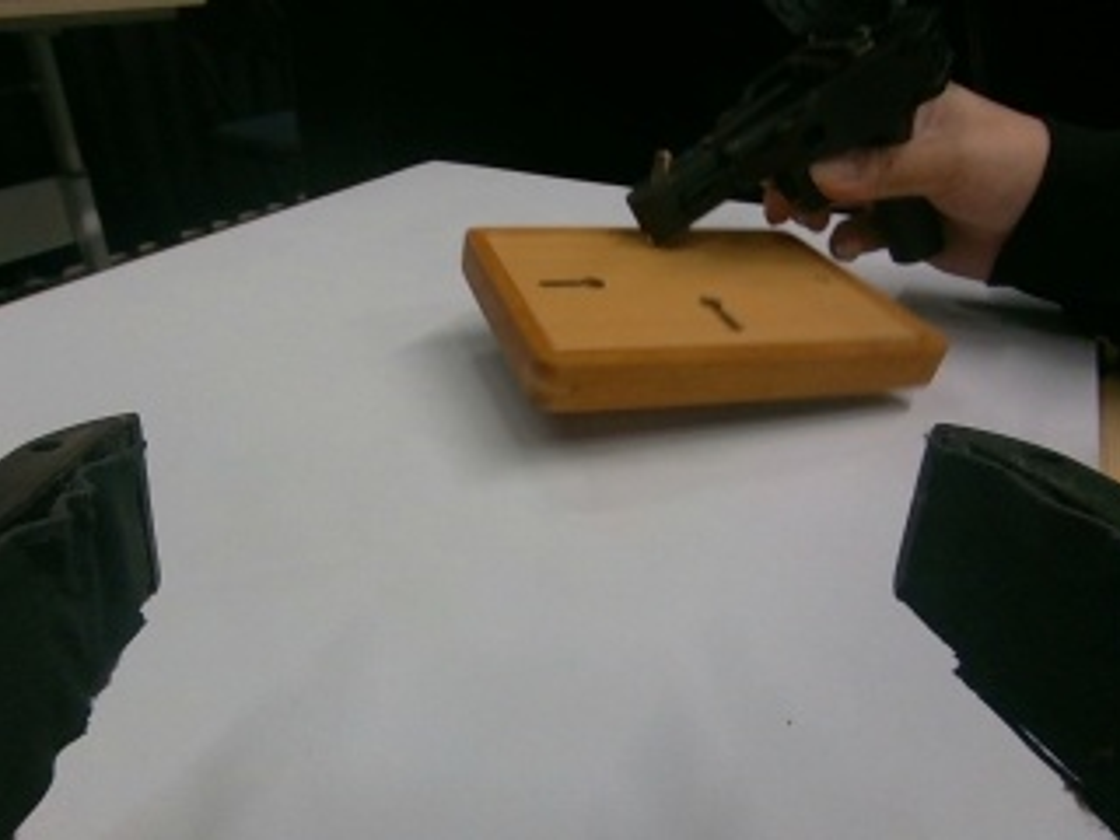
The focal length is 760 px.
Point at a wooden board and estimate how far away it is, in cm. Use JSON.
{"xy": [715, 320], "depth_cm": 29.0}
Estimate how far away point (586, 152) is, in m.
0.90
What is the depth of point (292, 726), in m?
0.19
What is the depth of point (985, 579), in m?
0.08
